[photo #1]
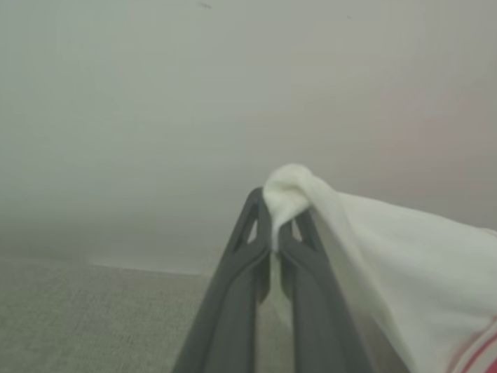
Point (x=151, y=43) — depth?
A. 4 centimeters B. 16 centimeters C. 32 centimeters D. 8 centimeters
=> C
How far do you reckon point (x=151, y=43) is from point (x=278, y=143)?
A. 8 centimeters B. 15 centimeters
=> B
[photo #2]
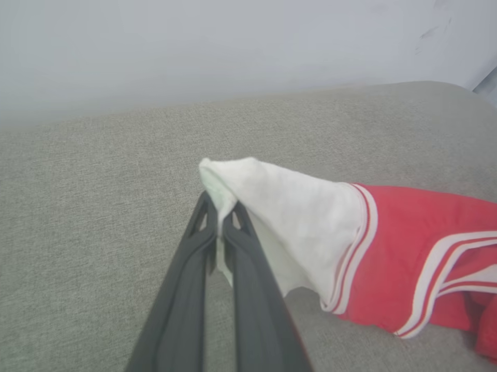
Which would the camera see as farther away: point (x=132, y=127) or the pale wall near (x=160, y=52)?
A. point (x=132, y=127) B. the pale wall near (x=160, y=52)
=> B
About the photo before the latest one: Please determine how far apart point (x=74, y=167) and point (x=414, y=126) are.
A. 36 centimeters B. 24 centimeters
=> A
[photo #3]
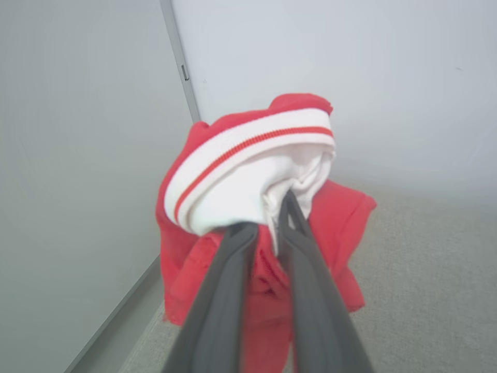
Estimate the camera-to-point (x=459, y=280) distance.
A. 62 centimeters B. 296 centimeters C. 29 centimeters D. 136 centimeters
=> C
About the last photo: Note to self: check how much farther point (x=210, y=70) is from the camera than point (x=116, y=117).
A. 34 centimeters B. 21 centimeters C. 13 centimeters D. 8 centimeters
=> C
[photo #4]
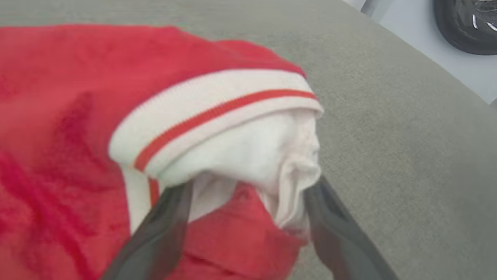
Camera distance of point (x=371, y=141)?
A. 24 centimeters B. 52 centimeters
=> A
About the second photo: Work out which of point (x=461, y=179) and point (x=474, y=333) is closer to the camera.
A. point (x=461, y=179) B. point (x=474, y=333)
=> B
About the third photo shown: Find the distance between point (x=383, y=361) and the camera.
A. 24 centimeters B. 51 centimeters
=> A
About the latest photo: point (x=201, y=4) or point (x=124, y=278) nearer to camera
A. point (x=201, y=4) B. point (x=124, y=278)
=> B
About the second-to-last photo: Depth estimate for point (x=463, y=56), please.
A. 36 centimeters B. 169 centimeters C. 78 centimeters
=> A
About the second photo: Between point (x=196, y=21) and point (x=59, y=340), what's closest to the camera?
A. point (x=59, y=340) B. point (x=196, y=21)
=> A
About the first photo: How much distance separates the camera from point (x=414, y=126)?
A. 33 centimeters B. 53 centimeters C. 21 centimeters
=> A
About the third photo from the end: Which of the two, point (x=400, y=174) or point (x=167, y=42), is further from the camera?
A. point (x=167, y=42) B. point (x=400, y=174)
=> A
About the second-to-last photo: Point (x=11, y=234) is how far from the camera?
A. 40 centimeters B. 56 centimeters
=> A
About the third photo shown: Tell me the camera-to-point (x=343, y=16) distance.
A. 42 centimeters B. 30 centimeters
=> A
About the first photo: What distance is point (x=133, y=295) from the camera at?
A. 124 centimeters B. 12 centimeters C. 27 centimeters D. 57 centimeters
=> C
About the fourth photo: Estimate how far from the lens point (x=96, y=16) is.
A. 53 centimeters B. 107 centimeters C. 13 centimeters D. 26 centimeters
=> D
